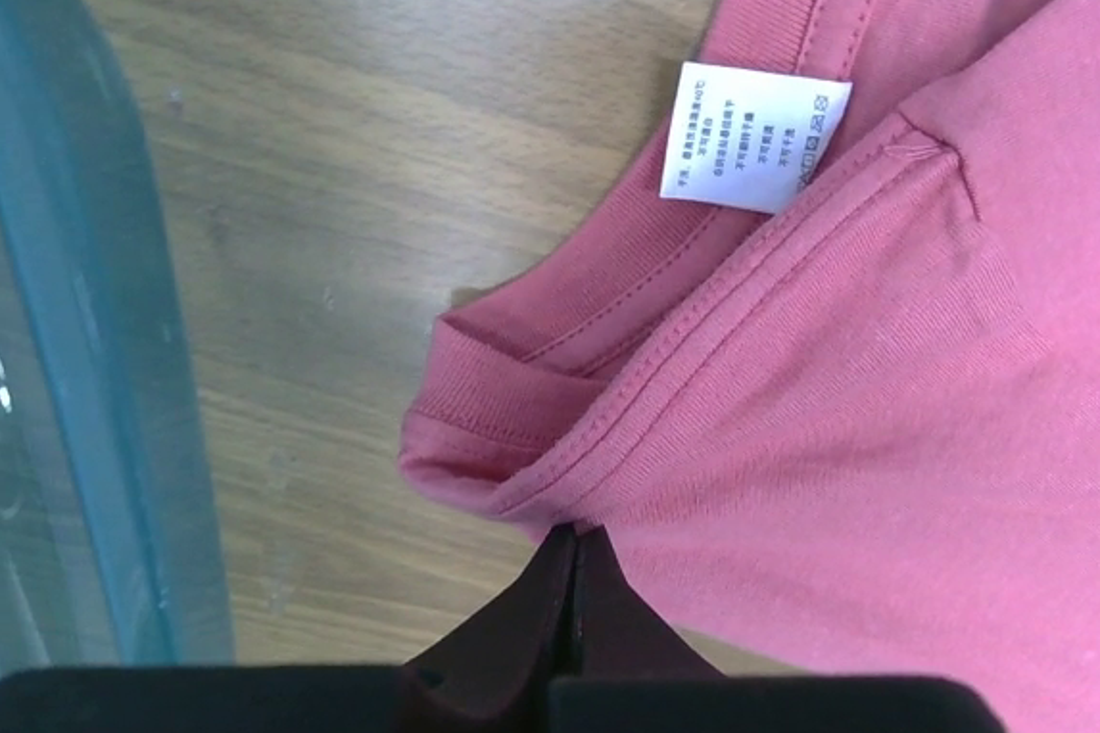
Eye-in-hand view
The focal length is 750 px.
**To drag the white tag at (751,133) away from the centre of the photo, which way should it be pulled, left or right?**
right

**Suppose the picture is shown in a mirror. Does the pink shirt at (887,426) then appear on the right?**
no

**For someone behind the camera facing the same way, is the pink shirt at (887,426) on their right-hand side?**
yes

